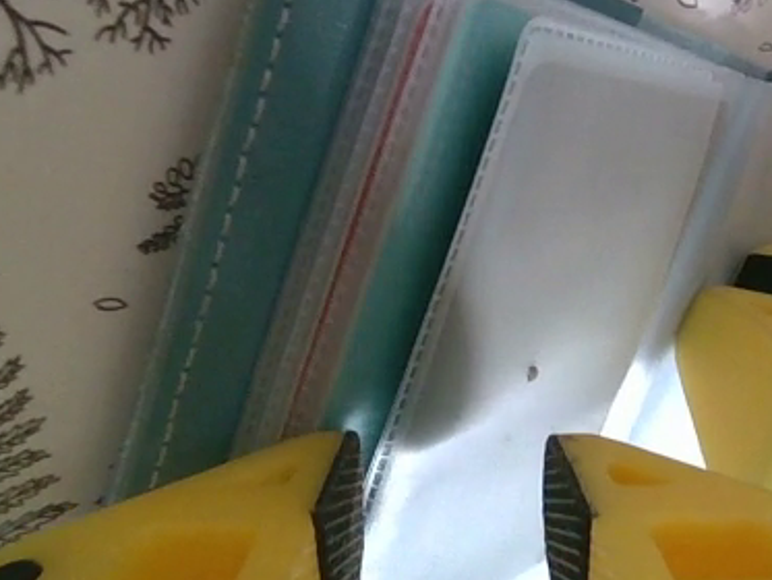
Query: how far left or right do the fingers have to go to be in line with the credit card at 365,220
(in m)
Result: left 0.010 meters
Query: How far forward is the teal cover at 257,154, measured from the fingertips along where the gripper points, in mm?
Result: 9 millimeters
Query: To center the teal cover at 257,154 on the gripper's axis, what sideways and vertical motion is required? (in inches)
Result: left 0.8 inches, then up 1.4 inches
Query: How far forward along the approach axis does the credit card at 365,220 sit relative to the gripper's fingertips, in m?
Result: 0.009 meters
